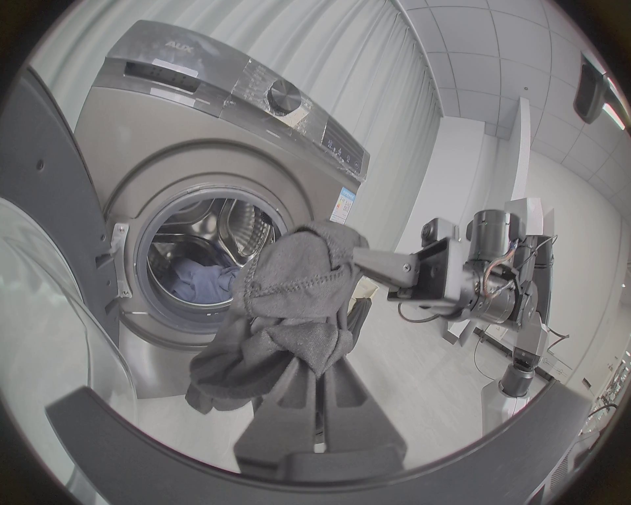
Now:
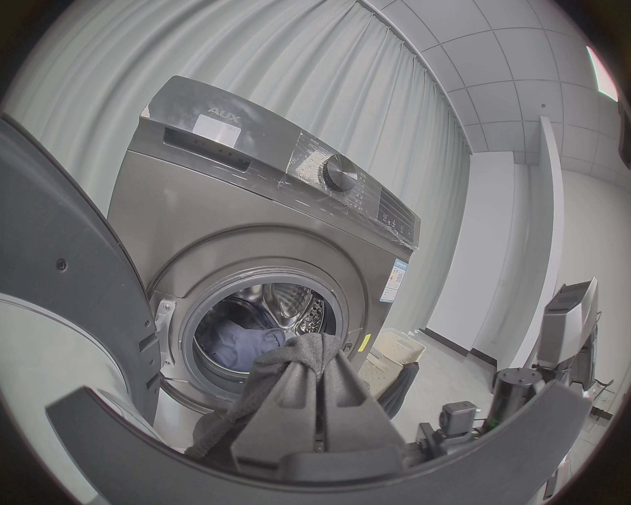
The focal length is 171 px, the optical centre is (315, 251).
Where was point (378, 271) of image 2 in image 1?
[325, 197]
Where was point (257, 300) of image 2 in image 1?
[213, 238]
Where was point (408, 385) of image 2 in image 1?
[363, 318]
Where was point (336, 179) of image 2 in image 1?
[279, 100]
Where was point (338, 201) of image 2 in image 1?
[282, 121]
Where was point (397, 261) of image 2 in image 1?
[344, 190]
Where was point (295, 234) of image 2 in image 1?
[240, 152]
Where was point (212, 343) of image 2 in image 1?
[170, 282]
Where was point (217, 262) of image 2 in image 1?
[166, 179]
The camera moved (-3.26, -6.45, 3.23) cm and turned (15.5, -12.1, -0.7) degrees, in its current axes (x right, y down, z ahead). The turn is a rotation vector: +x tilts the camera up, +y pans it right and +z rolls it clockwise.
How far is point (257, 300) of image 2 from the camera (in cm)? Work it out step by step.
In image 1: (213, 238)
Lens distortion: too large to triangulate
Depth ≈ 56.1 cm
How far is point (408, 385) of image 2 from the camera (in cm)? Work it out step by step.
In image 1: (363, 318)
Lens distortion: too large to triangulate
Depth ≈ 56.6 cm
